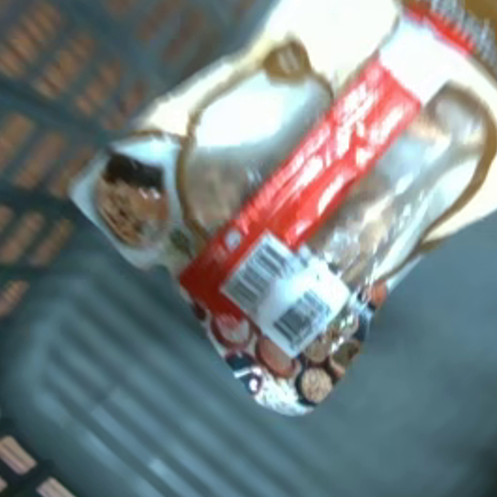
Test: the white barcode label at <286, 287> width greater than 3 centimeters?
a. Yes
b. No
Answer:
a
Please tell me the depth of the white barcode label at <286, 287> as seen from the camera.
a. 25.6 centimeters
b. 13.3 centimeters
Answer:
a
